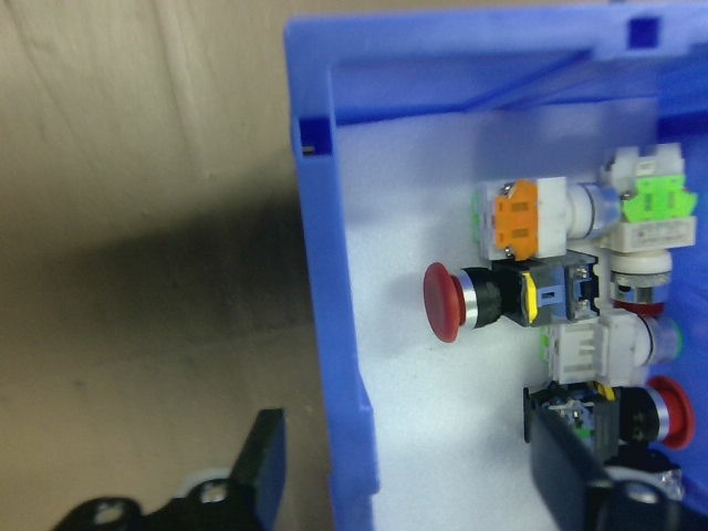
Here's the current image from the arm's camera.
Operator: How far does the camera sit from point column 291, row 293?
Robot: Maybe 11.1 in.
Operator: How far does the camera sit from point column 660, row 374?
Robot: Maybe 11.7 in.
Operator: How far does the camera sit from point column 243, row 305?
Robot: Maybe 11.0 in.
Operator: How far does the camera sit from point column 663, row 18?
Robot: Maybe 6.1 in.
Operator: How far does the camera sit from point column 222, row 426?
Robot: Maybe 11.3 in.
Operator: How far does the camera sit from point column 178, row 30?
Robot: Maybe 10.0 in.
